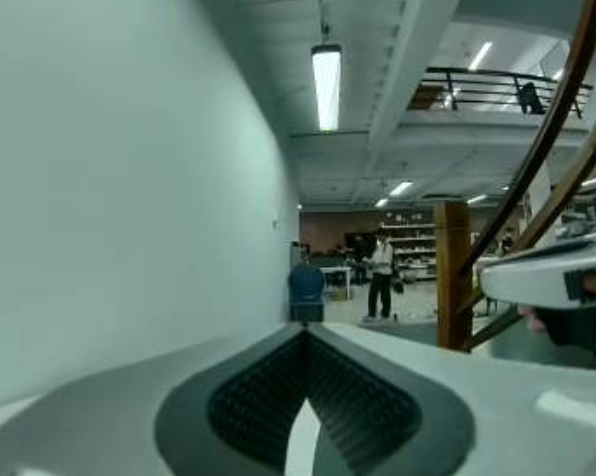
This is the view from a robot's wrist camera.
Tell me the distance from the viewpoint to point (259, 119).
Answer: 6.2 ft
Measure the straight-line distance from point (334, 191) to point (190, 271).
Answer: 12.3 ft
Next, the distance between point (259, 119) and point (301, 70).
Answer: 2.0 ft
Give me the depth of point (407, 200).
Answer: 15.7 ft
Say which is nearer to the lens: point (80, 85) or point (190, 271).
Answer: point (80, 85)
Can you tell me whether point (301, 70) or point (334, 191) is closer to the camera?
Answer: point (301, 70)
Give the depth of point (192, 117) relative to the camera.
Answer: 3.1 ft
